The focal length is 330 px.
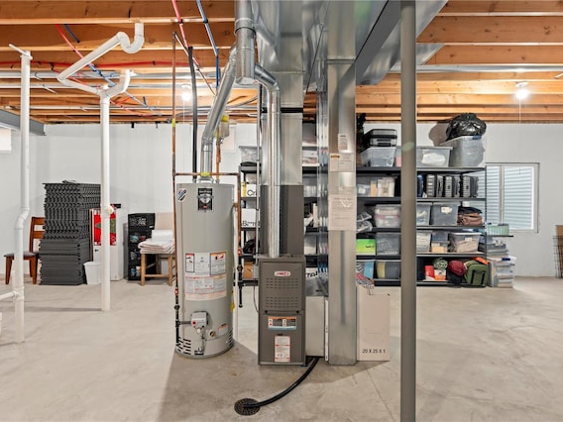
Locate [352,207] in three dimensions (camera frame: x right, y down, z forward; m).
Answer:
(0.55, -0.03, 2.55)

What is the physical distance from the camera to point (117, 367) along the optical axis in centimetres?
247

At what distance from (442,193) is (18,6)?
5.43 meters

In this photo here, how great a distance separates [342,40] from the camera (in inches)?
90.3

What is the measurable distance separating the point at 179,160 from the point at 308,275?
3.38 meters

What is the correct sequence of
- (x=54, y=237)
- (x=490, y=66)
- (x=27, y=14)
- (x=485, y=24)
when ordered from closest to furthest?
(x=27, y=14), (x=485, y=24), (x=490, y=66), (x=54, y=237)

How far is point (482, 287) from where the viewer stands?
5038 mm

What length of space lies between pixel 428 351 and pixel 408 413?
4.61 ft

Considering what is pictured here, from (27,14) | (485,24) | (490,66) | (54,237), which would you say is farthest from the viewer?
(54,237)

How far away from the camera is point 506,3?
255 cm

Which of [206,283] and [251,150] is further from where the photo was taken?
[251,150]

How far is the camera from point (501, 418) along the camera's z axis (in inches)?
78.3

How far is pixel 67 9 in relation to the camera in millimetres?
2540

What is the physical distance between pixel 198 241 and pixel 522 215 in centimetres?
591

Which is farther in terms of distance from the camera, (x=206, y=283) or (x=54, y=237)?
(x=54, y=237)

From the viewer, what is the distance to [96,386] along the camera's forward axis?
220 centimetres

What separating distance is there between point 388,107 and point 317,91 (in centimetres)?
183

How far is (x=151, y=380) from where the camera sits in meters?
2.29

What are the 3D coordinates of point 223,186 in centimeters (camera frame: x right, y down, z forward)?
(-49, -20, 273)

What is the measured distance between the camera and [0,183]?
18.1ft

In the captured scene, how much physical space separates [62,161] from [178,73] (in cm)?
347

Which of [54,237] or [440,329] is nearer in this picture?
[440,329]

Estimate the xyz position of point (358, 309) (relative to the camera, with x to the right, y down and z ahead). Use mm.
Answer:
(614, 792, 2649)
